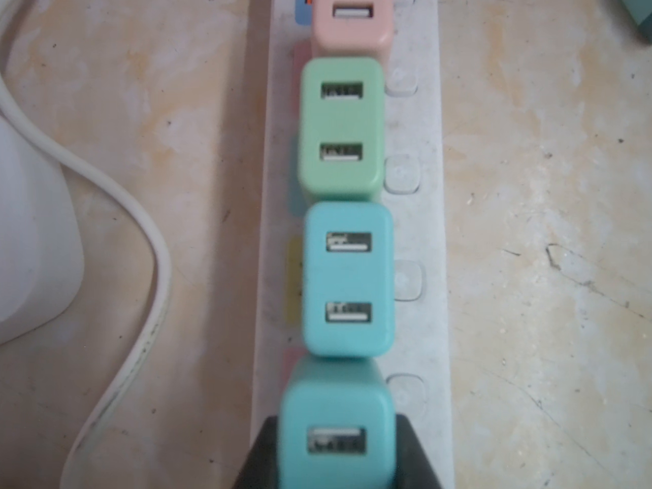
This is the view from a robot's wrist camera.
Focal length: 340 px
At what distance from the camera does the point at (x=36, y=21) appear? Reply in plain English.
By my estimate, the point at (x=36, y=21) is 198 mm from the camera.
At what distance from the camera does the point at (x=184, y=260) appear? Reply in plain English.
By my estimate, the point at (x=184, y=260) is 175 mm from the camera.
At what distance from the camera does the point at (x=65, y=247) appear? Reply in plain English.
By my estimate, the point at (x=65, y=247) is 165 mm from the camera.
